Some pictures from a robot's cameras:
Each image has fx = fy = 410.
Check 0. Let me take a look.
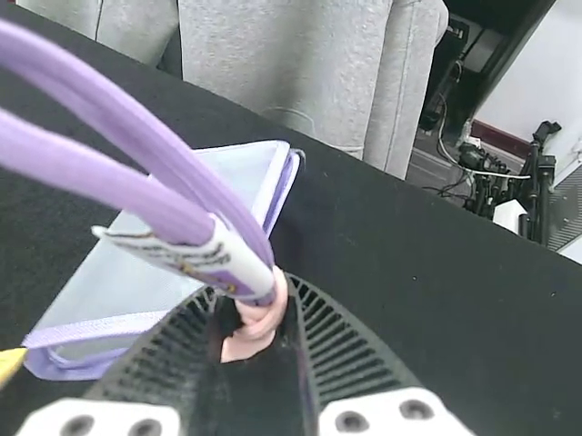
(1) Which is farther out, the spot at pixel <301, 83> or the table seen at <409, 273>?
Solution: the spot at pixel <301, 83>
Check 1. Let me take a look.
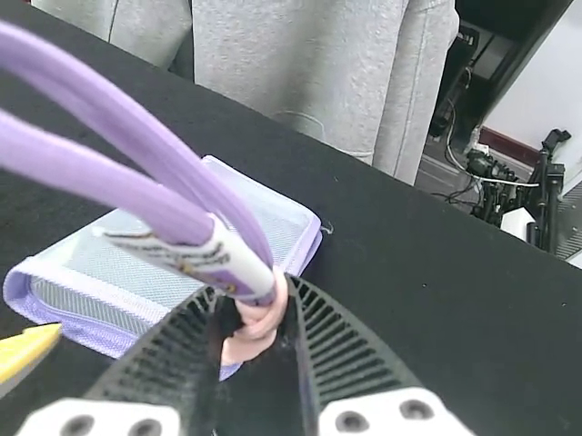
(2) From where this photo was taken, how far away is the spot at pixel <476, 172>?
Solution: about 138.4 cm
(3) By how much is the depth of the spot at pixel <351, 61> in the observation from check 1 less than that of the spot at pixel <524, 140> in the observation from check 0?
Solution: 105.4 cm
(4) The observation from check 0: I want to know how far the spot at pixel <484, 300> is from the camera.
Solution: about 34.0 cm
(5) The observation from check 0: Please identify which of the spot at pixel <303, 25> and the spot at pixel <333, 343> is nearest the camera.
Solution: the spot at pixel <333, 343>
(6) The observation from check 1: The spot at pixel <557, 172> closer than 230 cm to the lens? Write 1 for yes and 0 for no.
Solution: 1
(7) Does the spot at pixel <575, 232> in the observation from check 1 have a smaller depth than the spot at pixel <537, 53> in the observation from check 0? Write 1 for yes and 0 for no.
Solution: 1
